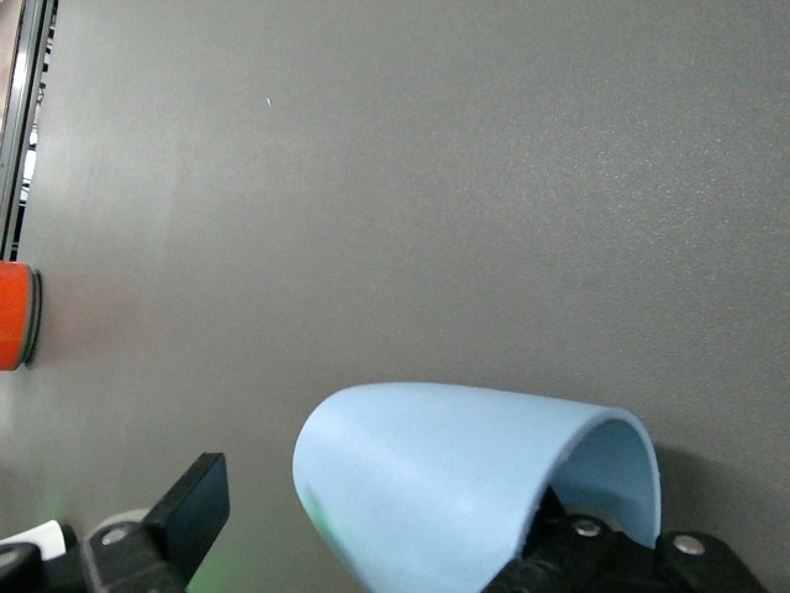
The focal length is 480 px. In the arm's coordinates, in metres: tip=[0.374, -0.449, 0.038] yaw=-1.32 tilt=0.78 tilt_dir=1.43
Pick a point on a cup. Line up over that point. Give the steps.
Cup: pixel (456, 470)
Where the gripper would land: (368, 482)
Offset right in the picture ≈ 0.055 m
Offset up in the picture ≈ 0.012 m
Picture right, in the arm's axes = (cos(yaw), sin(yaw)) = (cos(-1.32), sin(-1.32)) = (0.248, -0.969)
Picture up, in the arm's axes = (-sin(yaw), cos(yaw)) = (0.969, 0.248)
Move = offset right × picture right + offset up × picture up = 0.055 × (0.248, -0.969) + 0.012 × (0.969, 0.248) = (0.025, -0.050) m
Target = tip + move = (0.374, -0.449) + (0.025, -0.050) = (0.399, -0.499) m
Length of the move = √(0.025² + (-0.050)²) = 0.056 m
Lined up already (within 0.02 m)? 0.056 ≥ 0.02, so no
